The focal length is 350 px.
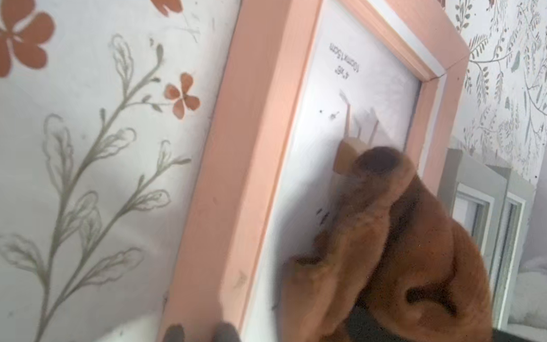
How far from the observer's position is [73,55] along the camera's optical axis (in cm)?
7.3

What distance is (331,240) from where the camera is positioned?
0.13m

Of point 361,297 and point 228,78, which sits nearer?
point 228,78

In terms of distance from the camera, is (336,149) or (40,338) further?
(336,149)

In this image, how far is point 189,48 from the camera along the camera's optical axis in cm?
9.6

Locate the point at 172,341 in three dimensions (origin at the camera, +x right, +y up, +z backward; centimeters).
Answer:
(-2.5, -3.8, -8.3)

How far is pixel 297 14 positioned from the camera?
10.0cm

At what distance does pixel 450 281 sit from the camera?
14.1 centimetres

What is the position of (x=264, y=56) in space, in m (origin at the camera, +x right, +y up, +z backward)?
(-0.003, 0.031, -0.098)

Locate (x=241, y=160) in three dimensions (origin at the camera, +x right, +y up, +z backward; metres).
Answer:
(-0.010, 0.003, -0.097)

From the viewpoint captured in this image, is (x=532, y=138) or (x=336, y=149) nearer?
(x=336, y=149)

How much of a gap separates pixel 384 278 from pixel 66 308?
0.353ft

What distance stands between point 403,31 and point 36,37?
137 millimetres

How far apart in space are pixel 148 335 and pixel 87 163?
0.05 meters

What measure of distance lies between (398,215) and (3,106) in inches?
5.20

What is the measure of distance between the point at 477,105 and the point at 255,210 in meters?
0.28

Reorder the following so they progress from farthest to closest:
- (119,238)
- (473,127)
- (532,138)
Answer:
1. (532,138)
2. (473,127)
3. (119,238)

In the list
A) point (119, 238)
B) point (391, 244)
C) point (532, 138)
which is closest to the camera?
point (119, 238)

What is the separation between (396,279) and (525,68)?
391 millimetres

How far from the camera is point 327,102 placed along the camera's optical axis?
0.449ft

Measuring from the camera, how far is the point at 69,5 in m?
0.07

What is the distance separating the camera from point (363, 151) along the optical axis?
0.496ft

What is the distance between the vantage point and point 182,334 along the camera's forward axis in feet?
0.29
